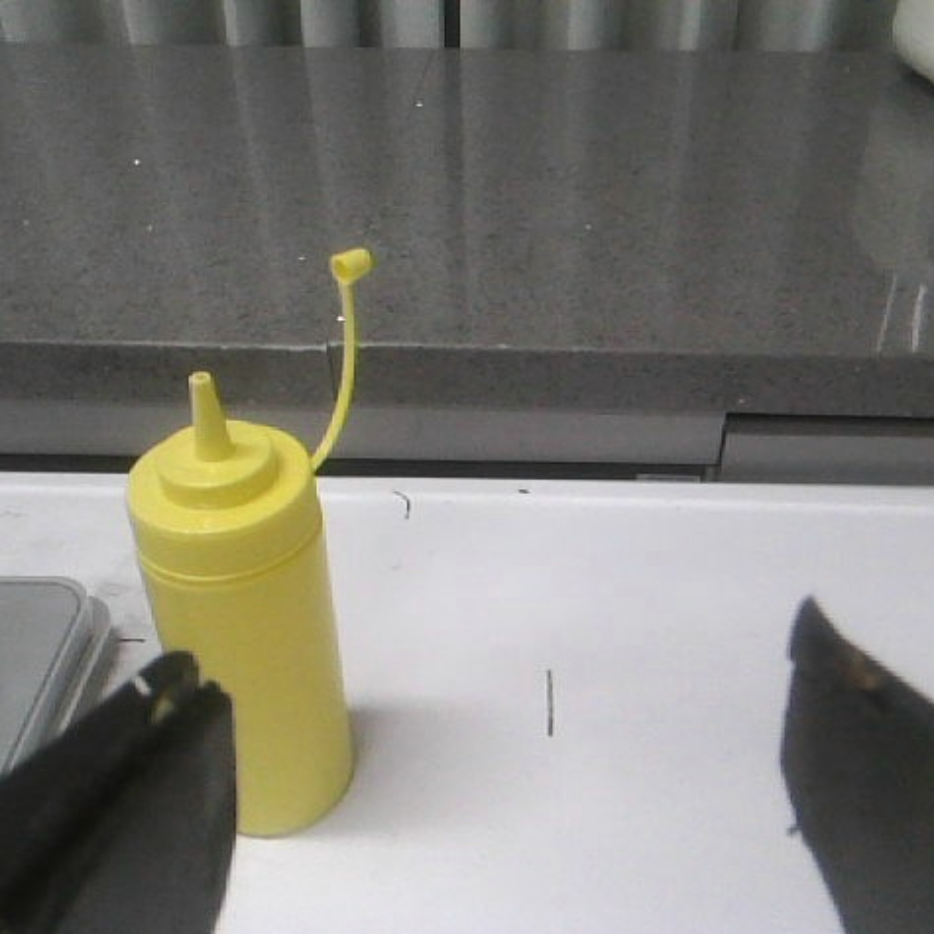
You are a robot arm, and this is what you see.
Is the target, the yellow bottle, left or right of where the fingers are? left
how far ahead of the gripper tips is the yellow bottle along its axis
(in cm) 18.0 cm
